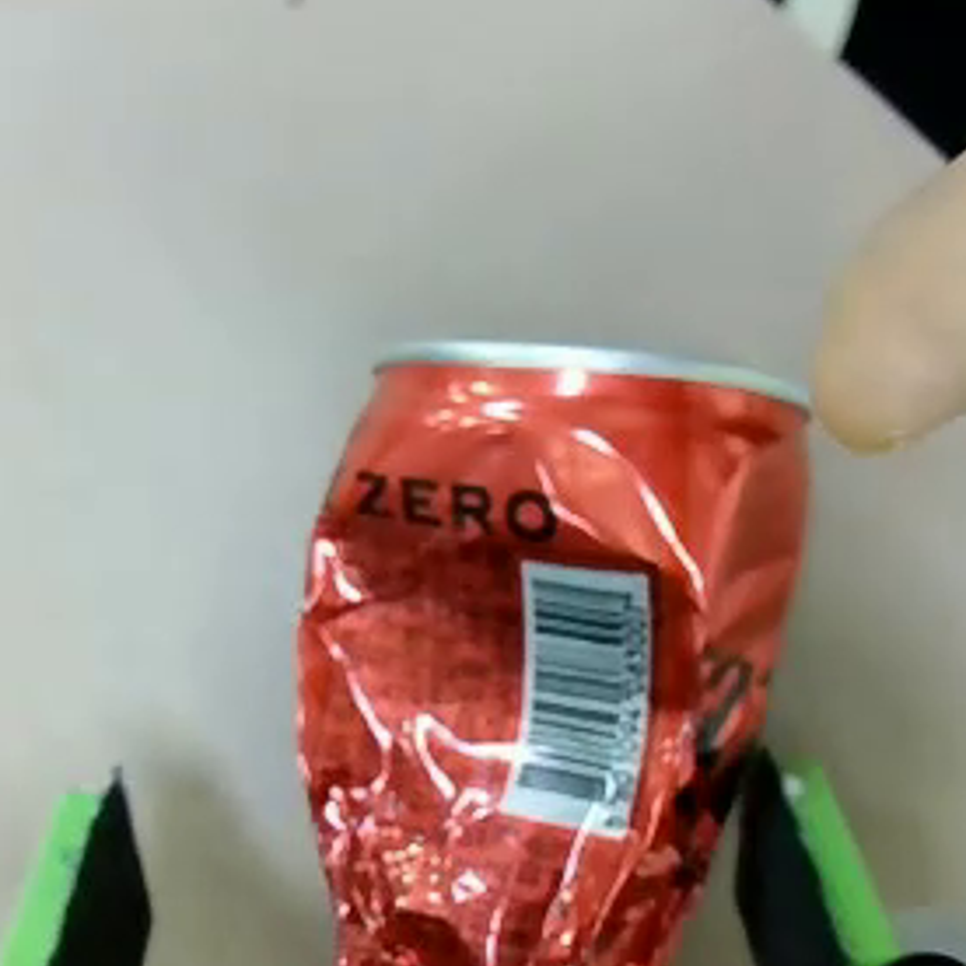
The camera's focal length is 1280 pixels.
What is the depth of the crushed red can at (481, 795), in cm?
13.1
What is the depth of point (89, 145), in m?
0.175
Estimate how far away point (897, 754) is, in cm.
15.9
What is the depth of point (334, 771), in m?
0.128
